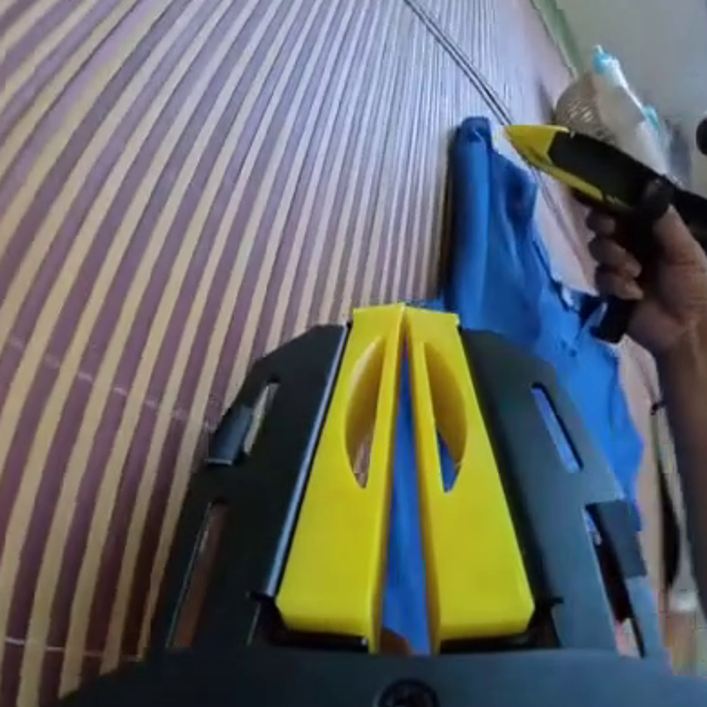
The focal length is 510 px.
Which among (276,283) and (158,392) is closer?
(158,392)

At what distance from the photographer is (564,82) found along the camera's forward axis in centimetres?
152.8

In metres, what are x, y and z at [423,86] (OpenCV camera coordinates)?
(0.079, -0.311, 0.543)

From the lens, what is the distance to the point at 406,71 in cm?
51.8

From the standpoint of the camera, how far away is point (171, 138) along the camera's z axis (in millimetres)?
274

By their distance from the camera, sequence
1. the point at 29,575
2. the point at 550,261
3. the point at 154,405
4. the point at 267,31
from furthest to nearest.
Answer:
the point at 550,261
the point at 267,31
the point at 154,405
the point at 29,575

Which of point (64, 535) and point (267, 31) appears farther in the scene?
point (267, 31)

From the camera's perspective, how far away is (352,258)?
38.1 centimetres

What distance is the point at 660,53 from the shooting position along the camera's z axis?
196.0cm

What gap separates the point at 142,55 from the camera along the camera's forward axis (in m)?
0.259

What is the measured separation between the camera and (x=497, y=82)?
30.21 inches

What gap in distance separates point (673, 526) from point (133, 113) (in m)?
1.696

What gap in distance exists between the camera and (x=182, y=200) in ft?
0.903

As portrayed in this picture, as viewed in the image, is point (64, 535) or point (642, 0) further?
point (642, 0)

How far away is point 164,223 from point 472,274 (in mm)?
302

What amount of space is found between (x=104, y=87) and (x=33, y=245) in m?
0.101

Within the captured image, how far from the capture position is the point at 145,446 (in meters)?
0.238

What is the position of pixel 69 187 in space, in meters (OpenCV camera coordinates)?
(-0.140, -0.078, 0.221)

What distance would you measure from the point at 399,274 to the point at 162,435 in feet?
0.823

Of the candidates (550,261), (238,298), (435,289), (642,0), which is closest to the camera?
(238,298)

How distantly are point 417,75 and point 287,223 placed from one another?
33.2 cm

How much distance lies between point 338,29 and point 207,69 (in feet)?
0.634

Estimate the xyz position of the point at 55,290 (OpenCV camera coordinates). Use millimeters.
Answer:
(-138, -27, 213)
